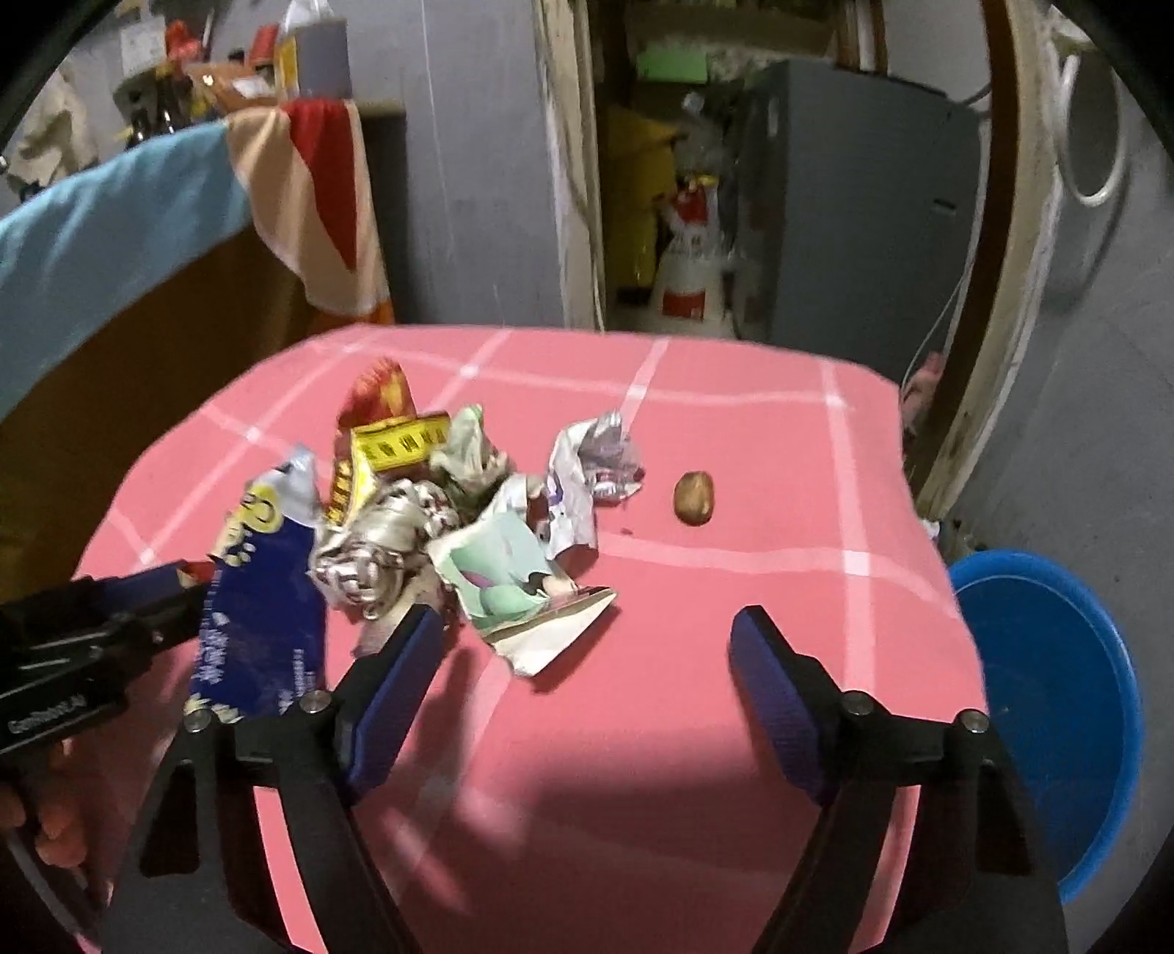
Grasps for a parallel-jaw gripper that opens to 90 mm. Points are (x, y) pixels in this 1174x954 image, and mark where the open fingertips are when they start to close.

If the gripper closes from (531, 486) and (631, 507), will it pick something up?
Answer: No

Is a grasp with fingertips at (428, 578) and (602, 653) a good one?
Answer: No

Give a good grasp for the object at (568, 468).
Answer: [[532, 490], [655, 456]]

